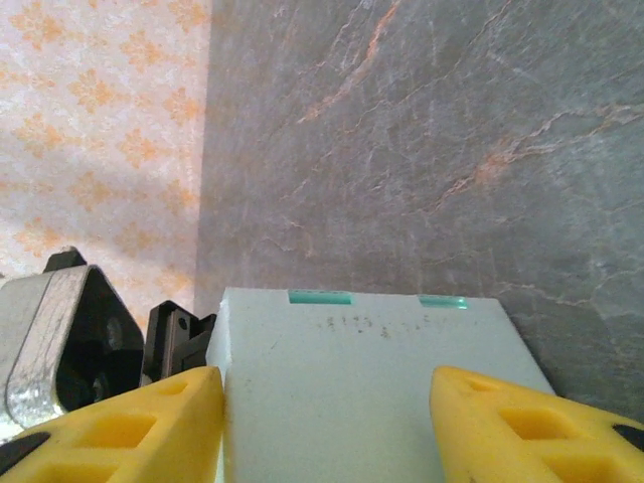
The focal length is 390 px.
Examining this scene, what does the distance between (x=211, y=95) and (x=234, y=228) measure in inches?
9.40

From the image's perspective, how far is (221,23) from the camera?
20.78 inches

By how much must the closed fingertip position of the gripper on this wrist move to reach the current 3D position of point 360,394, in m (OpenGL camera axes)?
(0.008, -0.003, -0.001)

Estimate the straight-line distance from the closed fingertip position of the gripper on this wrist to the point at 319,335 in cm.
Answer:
1.5

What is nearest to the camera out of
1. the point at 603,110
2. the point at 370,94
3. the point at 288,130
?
the point at 603,110

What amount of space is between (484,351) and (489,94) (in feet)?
0.32

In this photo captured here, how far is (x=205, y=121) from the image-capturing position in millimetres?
603

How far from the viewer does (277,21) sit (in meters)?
0.35

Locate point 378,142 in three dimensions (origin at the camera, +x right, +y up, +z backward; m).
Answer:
(0.029, 0.052, -0.214)

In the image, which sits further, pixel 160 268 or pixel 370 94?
pixel 160 268

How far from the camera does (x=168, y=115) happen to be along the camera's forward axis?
61.2cm

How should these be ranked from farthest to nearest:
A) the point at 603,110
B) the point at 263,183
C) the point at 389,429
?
the point at 263,183 → the point at 603,110 → the point at 389,429

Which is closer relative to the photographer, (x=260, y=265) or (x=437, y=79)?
(x=437, y=79)

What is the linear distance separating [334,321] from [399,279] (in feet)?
0.31

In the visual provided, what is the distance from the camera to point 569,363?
0.12m

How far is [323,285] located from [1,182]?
1.720 ft

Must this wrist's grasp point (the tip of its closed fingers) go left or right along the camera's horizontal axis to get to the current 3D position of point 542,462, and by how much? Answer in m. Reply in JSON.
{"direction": "right", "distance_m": 0.031}

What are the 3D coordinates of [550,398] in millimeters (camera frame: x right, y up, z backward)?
(42, -30, -73)

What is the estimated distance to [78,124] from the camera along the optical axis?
1.833ft

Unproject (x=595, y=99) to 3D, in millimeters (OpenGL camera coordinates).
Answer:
(82, 42, -118)

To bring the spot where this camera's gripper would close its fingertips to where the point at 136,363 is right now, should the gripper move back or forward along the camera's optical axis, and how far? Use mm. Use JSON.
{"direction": "forward", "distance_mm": 31}

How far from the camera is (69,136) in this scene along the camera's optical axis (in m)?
0.56

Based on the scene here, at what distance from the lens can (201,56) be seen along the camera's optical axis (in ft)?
2.03

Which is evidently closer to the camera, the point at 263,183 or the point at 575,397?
the point at 575,397

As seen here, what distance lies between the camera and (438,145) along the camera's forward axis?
0.573ft

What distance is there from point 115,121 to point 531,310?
620 mm

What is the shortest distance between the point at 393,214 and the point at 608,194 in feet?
0.33
